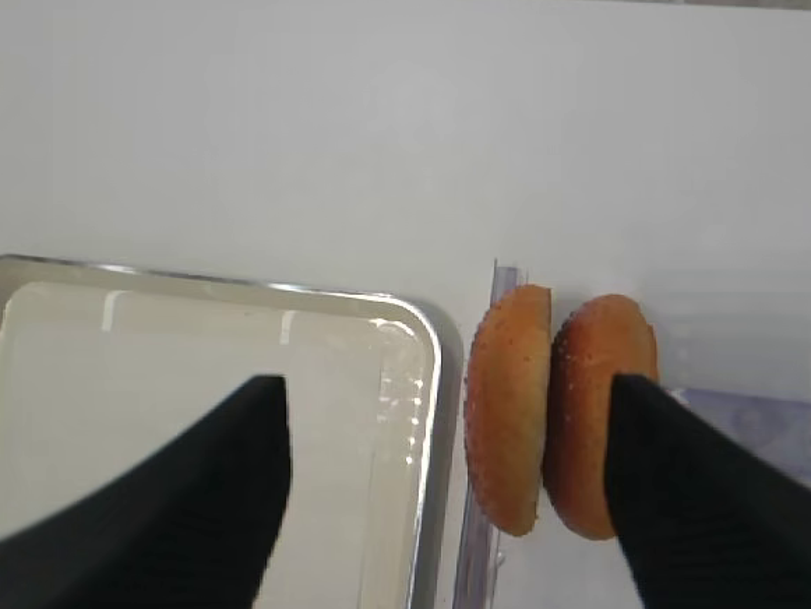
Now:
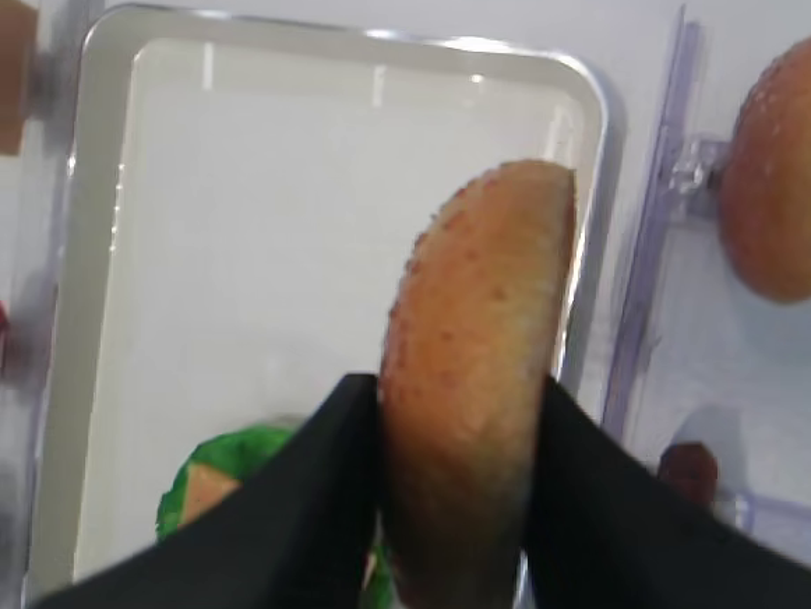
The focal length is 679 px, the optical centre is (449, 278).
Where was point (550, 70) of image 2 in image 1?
[396, 314]
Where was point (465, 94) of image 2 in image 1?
[326, 331]
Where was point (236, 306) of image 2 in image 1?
hidden
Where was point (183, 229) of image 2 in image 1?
[46, 473]
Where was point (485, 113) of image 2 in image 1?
[345, 348]
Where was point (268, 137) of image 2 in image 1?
[138, 376]
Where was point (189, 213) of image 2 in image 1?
[53, 455]
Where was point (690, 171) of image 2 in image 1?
hidden
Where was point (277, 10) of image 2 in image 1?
[150, 259]
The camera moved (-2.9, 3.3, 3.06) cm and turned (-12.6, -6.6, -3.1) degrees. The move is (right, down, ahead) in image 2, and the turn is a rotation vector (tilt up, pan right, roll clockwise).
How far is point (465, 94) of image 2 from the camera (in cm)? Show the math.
Same point in image 1: (326, 331)
Lens distortion: small
With the camera's turn undone = (326, 331) rotated by (12.6, 6.6, 3.1) degrees = (406, 177)
Shift in y = 177 - 94 = 83 px
Pixels from centre = 177 - 278 = -101 px
Depth = (focal length × move down - pixels from centre × move ahead) / shift = (679 × 3.3 - (-101) × 3.06) / 83 = (2240.7 - (-309.06)) / 83 = 2549.76 / 83 = 30.7 cm
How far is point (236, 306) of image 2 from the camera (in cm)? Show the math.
Same point in image 1: hidden, so can't triangulate
Depth by eye ≈ 34.9 cm
